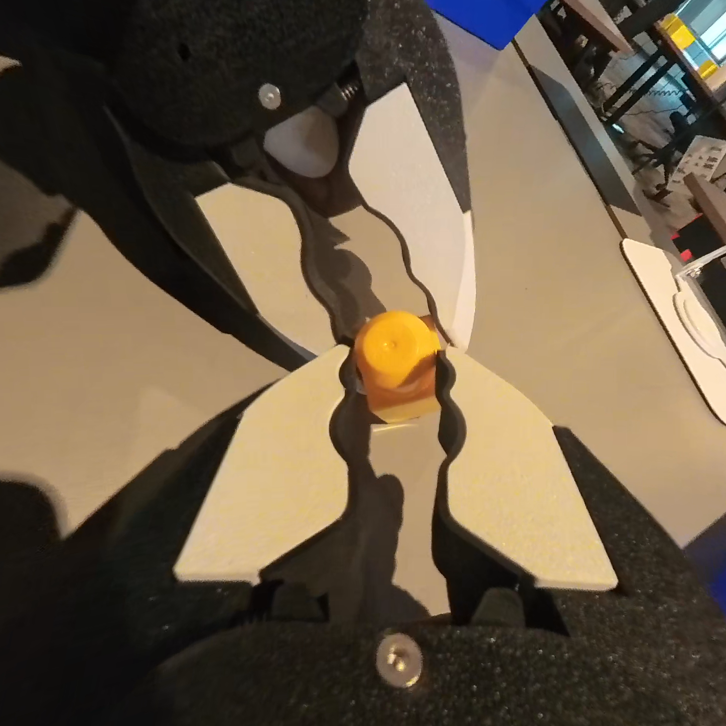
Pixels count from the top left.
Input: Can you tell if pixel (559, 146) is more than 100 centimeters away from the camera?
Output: no
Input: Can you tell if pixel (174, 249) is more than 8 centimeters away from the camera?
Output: yes
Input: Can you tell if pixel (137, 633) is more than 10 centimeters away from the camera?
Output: no
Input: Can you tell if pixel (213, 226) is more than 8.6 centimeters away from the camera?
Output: yes
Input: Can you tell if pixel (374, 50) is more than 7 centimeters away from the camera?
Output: yes
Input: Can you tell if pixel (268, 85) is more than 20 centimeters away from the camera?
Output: no
